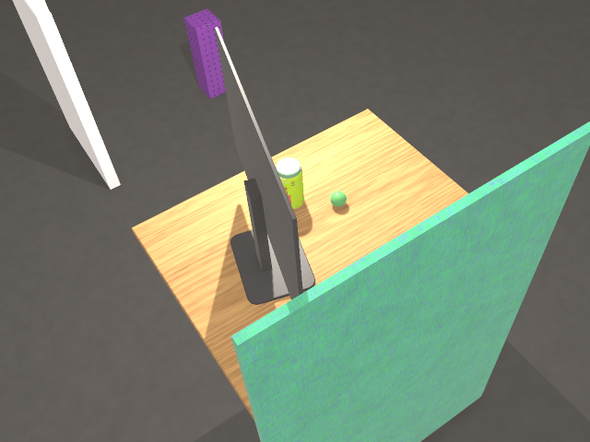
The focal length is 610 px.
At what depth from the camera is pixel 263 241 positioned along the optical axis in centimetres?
141.2

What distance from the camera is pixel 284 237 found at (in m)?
1.120

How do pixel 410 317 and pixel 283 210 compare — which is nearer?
pixel 283 210

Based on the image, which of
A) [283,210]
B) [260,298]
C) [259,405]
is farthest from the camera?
[260,298]

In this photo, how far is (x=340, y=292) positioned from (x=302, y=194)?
2.074 ft

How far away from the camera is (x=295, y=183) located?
5.106 ft

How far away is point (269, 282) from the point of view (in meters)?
1.479

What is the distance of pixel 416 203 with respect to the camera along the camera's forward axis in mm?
1622

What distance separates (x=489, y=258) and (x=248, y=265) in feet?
1.862

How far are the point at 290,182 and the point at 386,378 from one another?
0.528 meters

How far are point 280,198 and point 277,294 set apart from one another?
476 millimetres

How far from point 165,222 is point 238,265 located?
258 millimetres

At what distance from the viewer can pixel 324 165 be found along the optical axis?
68.18 inches

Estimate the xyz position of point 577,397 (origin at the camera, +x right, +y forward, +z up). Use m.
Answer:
(0.987, 2.143, -0.617)

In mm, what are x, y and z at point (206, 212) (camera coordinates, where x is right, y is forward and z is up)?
(-239, 1645, 23)

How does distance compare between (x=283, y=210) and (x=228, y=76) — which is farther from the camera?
(x=228, y=76)

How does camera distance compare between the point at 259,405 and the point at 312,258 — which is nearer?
the point at 259,405

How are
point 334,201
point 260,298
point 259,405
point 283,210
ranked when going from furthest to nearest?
point 334,201
point 260,298
point 259,405
point 283,210

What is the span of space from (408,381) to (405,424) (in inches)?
12.83

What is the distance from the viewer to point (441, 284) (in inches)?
49.20

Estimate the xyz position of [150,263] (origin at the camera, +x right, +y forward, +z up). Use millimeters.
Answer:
(-615, 2616, -183)

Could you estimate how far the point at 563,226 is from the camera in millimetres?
2618

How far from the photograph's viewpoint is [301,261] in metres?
1.511
